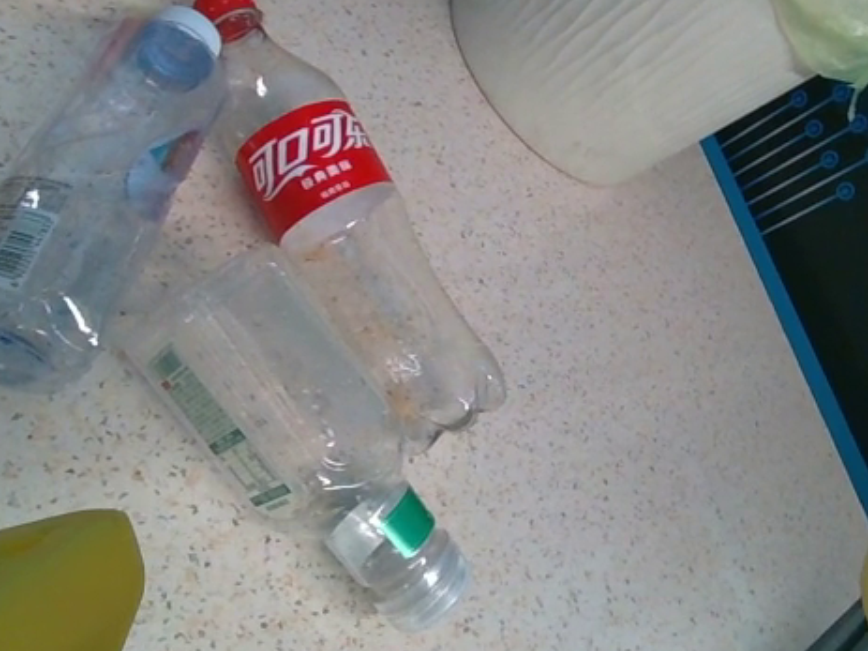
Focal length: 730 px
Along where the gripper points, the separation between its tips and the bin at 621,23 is 40.4 cm.
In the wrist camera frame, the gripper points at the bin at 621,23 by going up.
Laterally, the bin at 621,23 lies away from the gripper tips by 7.2 cm to the right.
